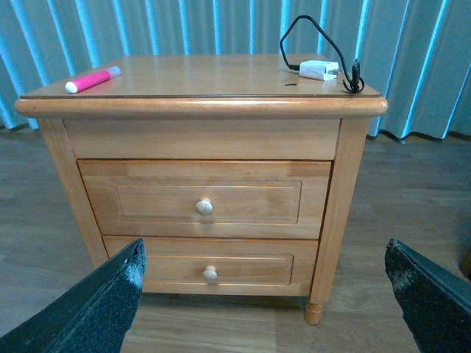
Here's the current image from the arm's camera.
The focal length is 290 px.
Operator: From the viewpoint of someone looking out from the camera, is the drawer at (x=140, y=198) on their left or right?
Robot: left
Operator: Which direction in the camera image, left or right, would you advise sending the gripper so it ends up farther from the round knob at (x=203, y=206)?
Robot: right
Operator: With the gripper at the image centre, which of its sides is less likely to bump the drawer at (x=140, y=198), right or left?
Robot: right
